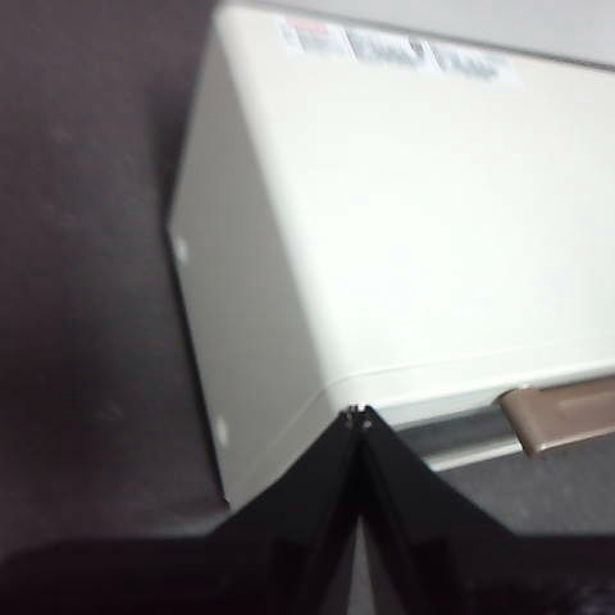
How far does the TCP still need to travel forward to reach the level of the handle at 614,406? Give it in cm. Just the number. 12
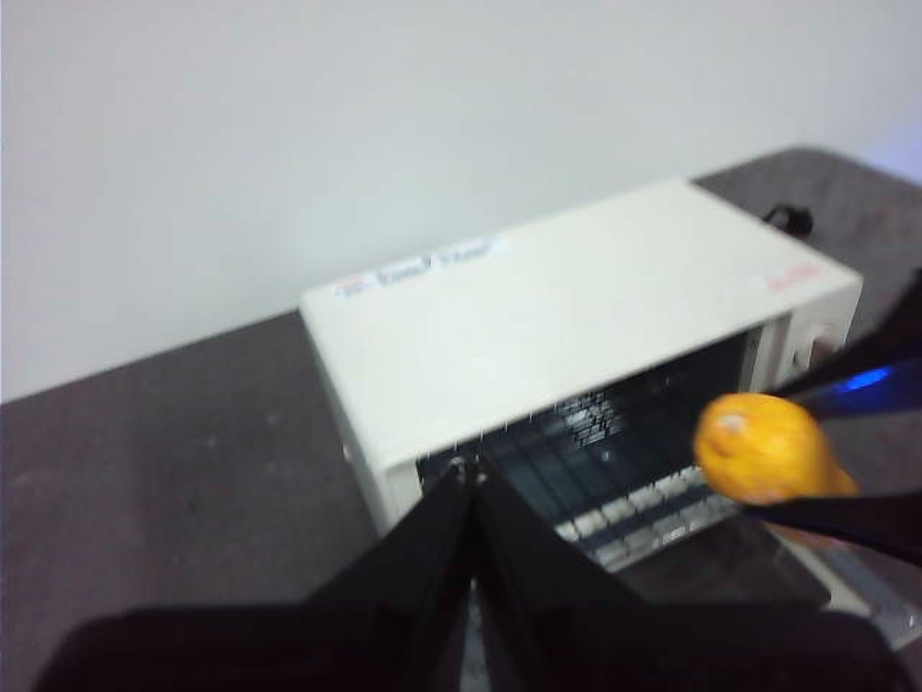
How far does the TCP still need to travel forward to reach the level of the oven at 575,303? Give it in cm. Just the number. 34
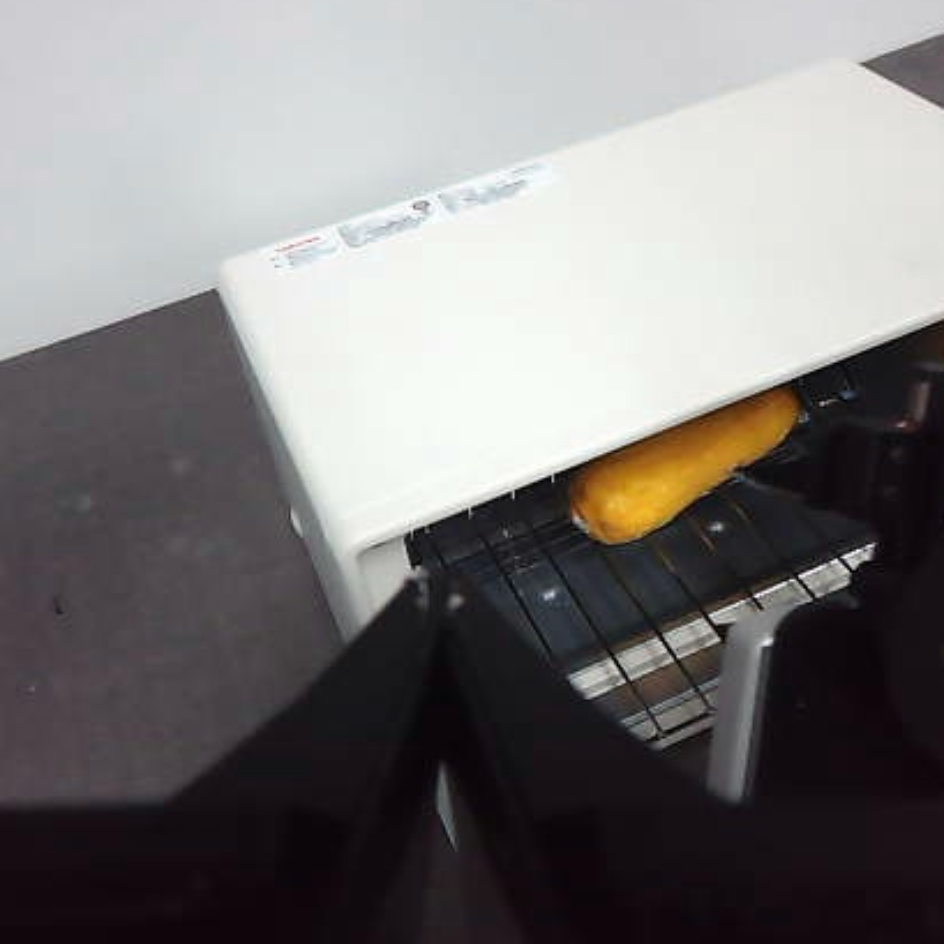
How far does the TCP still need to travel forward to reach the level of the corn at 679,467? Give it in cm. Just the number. 27
